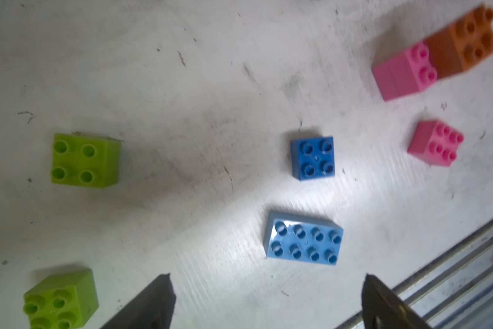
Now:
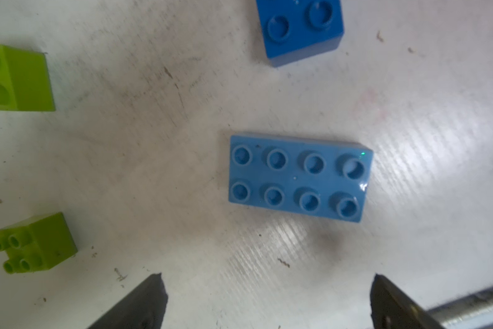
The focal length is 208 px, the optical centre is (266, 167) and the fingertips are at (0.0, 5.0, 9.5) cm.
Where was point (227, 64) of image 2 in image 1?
[267, 171]
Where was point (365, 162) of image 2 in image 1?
[340, 235]
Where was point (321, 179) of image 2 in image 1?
[321, 243]
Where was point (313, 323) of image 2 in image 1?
out of view
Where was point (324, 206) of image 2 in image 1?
[321, 258]
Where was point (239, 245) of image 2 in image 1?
[257, 285]
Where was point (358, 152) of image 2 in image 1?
[337, 230]
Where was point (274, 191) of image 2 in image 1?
[297, 250]
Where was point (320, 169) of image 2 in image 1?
[322, 238]
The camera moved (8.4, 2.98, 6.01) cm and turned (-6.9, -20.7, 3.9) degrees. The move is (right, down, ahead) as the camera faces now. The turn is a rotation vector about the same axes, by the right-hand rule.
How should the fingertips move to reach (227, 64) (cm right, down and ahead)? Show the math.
Match in image 1: (267, 171)
Lens distortion: small
With the camera's turn undone = (267, 171) rotated by (6.9, 20.7, -3.9) degrees = (345, 142)
Shift in x = 345 - 227 = 118 px
Pixels from centre = 345 - 266 = 79 px
Depth = (focal length * move right - pixels from centre * move ahead) / shift = (208 * 8.4 - 79 * 6.01) / 118 = (1747.2 - 474.79) / 118 = 1272.41 / 118 = 10.8 cm
Right of the camera: about -2.0 cm
Down from the camera: about -5.0 cm
Offset = (right, down, depth) - fingertips = (-2.0, -5.0, 10.8) - (0.0, 5.0, 9.5) = (-2.0, -10.0, 1.3) cm
Between the fingers? no
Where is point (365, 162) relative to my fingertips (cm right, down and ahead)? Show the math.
Match in image 1: (340, 235)
Lens distortion: small
With the camera's turn undone = (340, 235) rotated by (6.9, 20.7, -3.9) degrees = (442, 211)
Shift in x = 442 - 365 = 77 px
Pixels from centre = 442 - 266 = 176 px
Depth = (focal length * move right - pixels from centre * move ahead) / shift = (208 * 8.4 - 176 * 6.01) / 77 = (1747.2 - 1057.76) / 77 = 689.44 / 77 = 9.0 cm
Right of the camera = (x - centre x) * depth / focal length = (365 - 266) * 9.0 / 208 = 4.3 cm
Down from the camera = (y - centre y) * depth / focal length = (162 - 167) * 9.0 / 208 = -0.2 cm
Offset = (right, down, depth) - fingertips = (4.3, -0.2, 9.0) - (0.0, 5.0, 9.5) = (4.3, -5.2, -0.5) cm
Between the fingers? no
